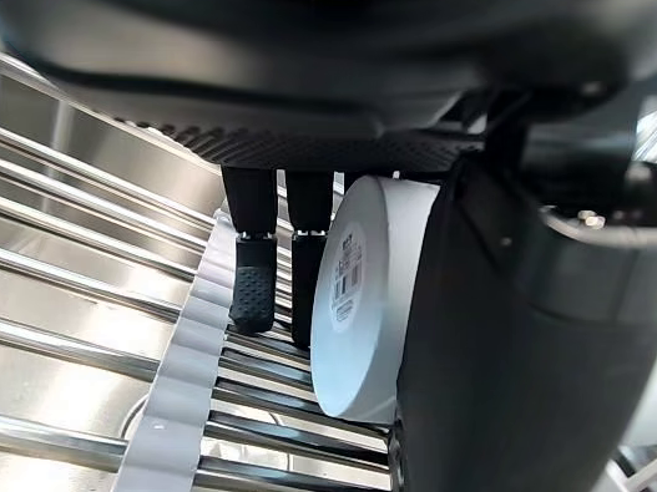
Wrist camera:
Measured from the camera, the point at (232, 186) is 137 millimetres away.
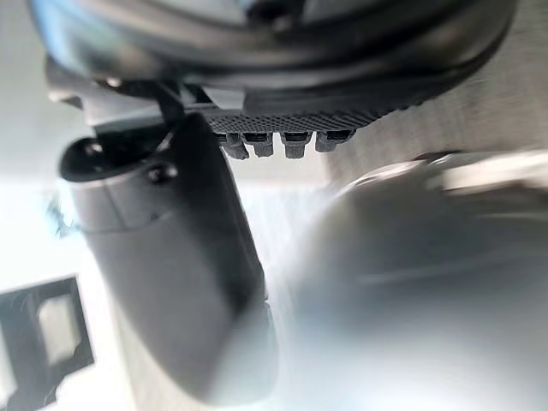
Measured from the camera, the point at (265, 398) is 71 millimetres away.
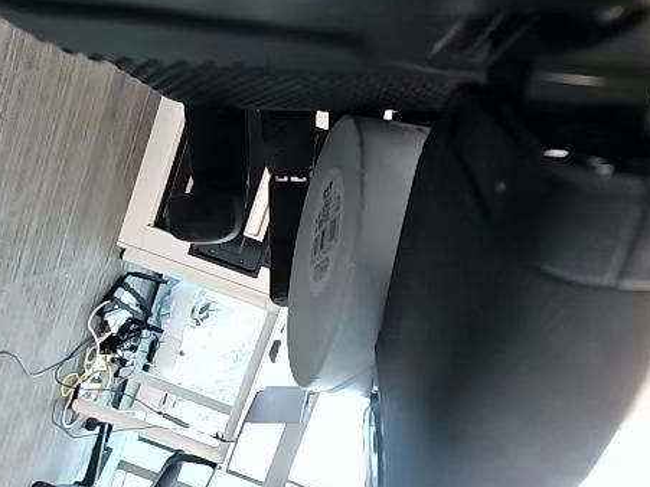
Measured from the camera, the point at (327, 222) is 93 millimetres away.
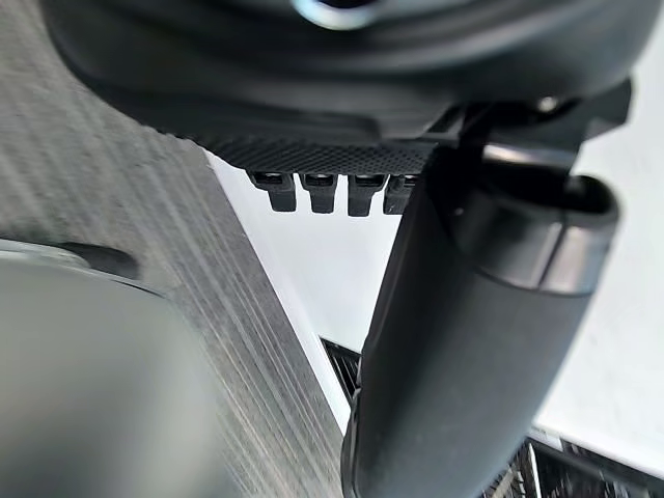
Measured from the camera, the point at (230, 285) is 651 millimetres away.
